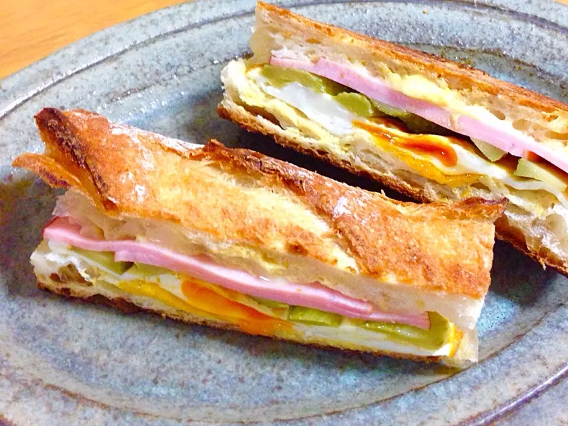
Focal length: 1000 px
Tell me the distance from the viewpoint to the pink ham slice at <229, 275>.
0.291m.

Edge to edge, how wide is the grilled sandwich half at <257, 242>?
0.050m.

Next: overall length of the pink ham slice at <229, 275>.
0.115m.

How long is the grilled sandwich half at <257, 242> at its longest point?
0.142m.

